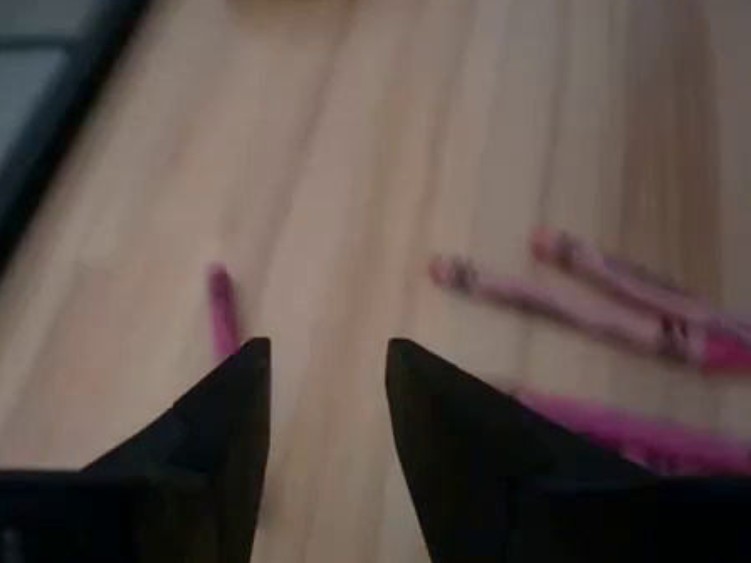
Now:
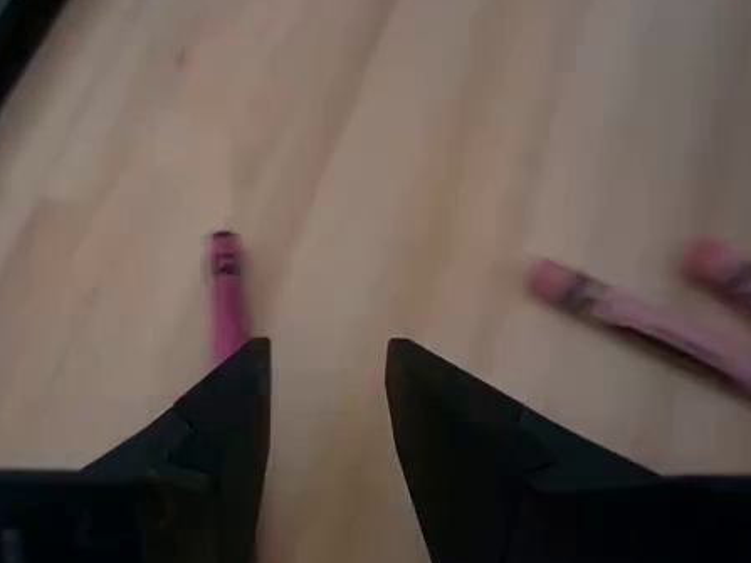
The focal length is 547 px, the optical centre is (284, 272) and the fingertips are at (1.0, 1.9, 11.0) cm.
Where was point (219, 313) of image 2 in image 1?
[218, 324]
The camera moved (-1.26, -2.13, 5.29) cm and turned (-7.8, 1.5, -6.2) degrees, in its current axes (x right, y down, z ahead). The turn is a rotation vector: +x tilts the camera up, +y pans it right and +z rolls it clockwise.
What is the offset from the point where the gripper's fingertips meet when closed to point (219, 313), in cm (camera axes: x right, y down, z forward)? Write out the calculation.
Match in image 1: (218, 324)
Lens distortion: small
With the camera's turn undone = (218, 324) rotated by (7.8, -1.5, 6.2) degrees = (202, 241)
Disparity in y = 241 − 313 = -72 px
Pixels from centre = 241 − 272 = -31 px
Depth = (focal length × move down − pixels from centre × move ahead) / disparity = (547 × (-2.13) − (-31) × 5.29) / (-72) = (-1165.11 − (-163.99)) / (-72) = -1001.12 / (-72) = 13.9 cm
Right of the camera = (x − centre x) × depth / focal length = (219 − 284) × 13.9 / 547 = -1.7 cm
Down from the camera = (y − centre y) × depth / focal length = (313 − 272) × 13.9 / 547 = 1.0 cm
From the fingertips = (right, down, depth) − fingertips = (-1.7, 1.0, 13.9) − (1.0, 1.9, 11.0) = (-2.7, -0.9, 2.9) cm
Is that point where the fingertips would close? no
